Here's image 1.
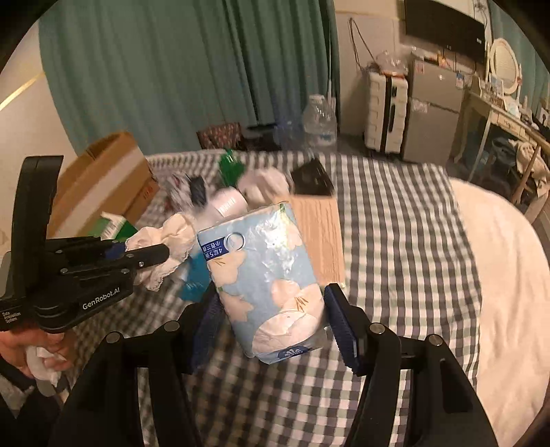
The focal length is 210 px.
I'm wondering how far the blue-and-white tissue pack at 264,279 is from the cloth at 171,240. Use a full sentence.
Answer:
The Euclidean distance from the cloth at 171,240 to the blue-and-white tissue pack at 264,279 measures 12.6 cm.
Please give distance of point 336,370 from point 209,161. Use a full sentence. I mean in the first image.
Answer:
The segment joining point 336,370 and point 209,161 has a length of 41.2 cm.
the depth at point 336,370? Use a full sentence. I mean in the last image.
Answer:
In camera coordinates, point 336,370 has a depth of 16.1 cm.
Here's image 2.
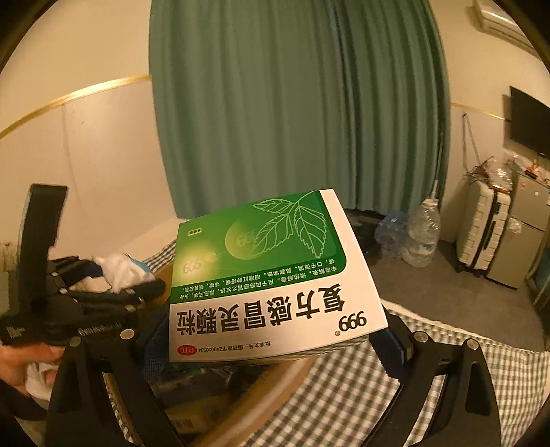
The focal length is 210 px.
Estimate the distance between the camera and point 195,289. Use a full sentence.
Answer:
Point 195,289 sits 9.2 cm from the camera.
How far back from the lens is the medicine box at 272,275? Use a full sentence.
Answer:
The z-distance from the camera to the medicine box at 272,275 is 9.1 cm.
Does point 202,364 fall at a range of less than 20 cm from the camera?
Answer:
yes
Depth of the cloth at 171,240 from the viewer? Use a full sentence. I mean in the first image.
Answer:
Along the camera's viewing axis, the cloth at 171,240 is 18.0 cm out.
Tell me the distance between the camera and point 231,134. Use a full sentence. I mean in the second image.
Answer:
From where the picture was taken, point 231,134 is about 87.4 cm away.
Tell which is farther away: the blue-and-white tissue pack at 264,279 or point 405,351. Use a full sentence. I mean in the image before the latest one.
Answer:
Of the blue-and-white tissue pack at 264,279 and point 405,351, the more distant from the viewpoint is the blue-and-white tissue pack at 264,279.
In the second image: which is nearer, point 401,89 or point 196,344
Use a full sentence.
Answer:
Measured from the camera, the closer of point 401,89 and point 196,344 is point 196,344.
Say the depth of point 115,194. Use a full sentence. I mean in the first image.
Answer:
By my estimate, point 115,194 is 27.9 cm from the camera.
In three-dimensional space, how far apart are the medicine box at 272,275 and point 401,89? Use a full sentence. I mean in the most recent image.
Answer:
The medicine box at 272,275 and point 401,89 sit about 191.3 cm from each other.
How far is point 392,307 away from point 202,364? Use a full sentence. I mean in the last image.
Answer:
As the crow flies, point 392,307 to point 202,364 is 34.5 cm.
